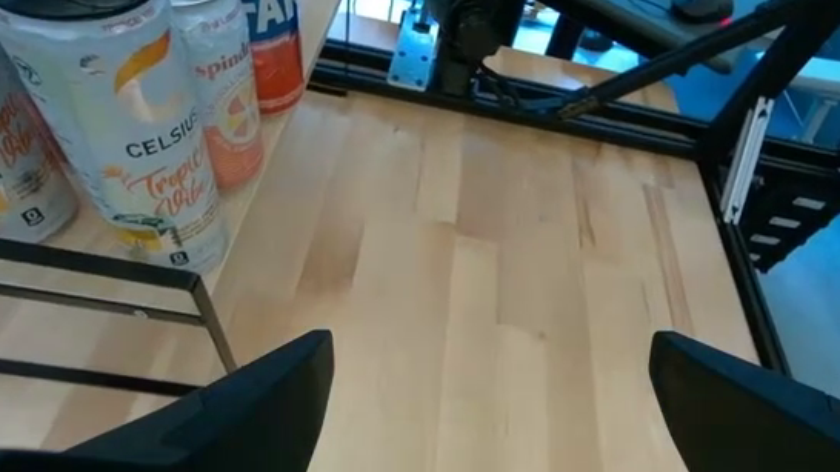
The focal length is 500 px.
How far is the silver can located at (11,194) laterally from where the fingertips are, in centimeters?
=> Left: 22.6 cm
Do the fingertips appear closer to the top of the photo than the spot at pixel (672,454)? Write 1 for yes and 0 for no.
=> 1
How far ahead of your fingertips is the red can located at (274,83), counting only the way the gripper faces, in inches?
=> 10.5 in
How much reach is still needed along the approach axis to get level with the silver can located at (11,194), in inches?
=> 5.7 in
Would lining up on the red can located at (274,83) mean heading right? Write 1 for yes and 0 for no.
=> 0
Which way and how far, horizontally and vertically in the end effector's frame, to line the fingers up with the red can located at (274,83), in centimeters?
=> Left: 12.8 cm; up: 5.5 cm
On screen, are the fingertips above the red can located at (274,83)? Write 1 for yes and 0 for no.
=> 0
